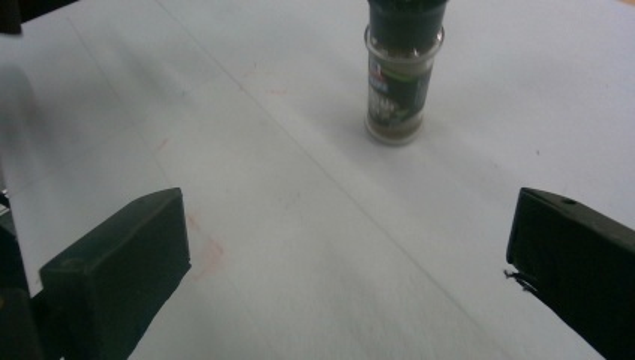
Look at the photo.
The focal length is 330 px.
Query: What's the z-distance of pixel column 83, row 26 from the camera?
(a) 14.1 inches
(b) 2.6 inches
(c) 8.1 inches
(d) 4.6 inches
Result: a
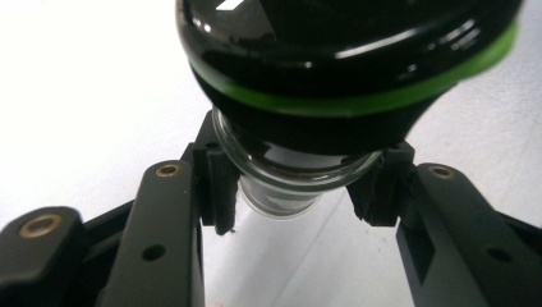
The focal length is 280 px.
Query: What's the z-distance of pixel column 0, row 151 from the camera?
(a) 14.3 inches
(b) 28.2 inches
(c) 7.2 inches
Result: c
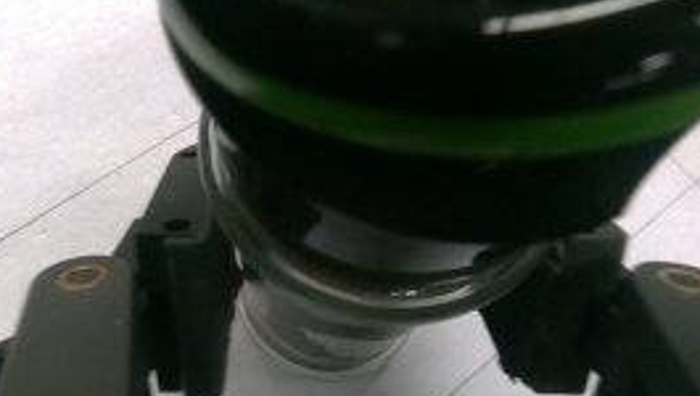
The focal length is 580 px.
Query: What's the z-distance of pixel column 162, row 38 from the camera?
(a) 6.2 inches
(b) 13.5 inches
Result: a
